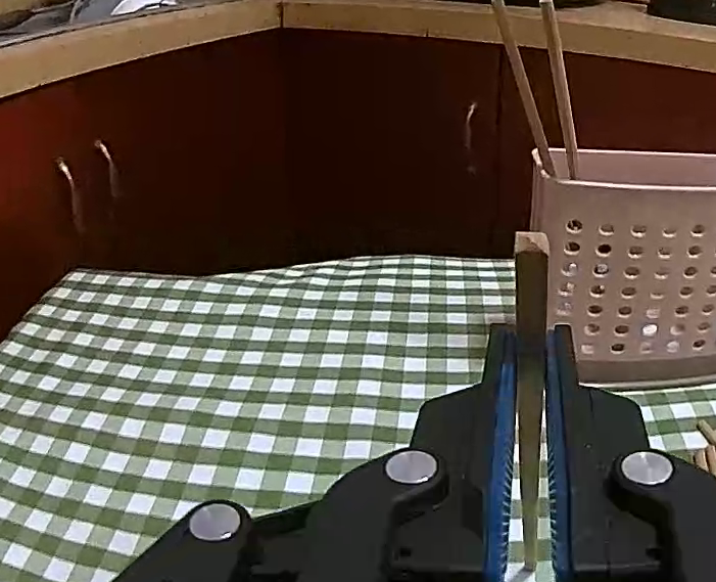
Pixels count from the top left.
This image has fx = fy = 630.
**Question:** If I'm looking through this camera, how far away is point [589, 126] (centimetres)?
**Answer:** 73.5 centimetres

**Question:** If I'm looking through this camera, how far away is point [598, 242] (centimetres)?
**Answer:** 34.6 centimetres

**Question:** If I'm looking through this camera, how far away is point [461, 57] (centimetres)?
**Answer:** 78.2 centimetres

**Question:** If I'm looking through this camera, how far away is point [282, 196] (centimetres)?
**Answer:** 103.4 centimetres

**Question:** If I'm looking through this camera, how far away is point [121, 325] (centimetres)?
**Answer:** 49.1 centimetres

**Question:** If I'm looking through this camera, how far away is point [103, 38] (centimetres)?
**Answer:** 63.2 centimetres

